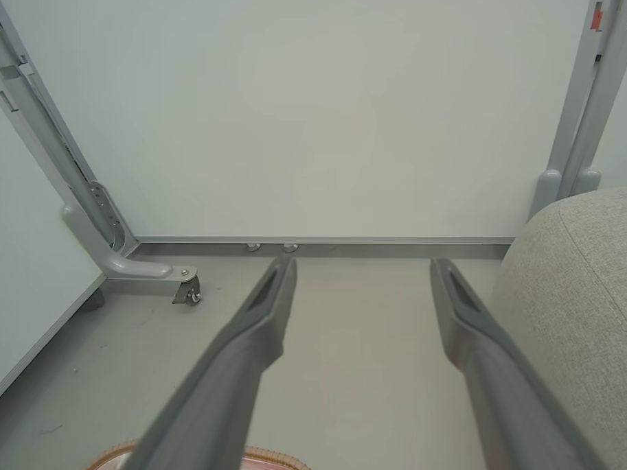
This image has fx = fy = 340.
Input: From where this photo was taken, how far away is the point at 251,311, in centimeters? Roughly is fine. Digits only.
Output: 9
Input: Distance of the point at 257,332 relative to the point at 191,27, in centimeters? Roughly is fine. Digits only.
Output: 64
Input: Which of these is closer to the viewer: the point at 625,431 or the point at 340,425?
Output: point at 625,431
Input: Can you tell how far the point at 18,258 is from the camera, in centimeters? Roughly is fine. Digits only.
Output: 62
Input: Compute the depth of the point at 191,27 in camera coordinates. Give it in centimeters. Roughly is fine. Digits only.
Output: 57
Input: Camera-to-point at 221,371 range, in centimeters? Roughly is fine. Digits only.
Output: 7
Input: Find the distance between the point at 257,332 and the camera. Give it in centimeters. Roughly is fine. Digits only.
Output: 8
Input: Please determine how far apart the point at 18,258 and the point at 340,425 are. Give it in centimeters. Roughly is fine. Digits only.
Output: 62
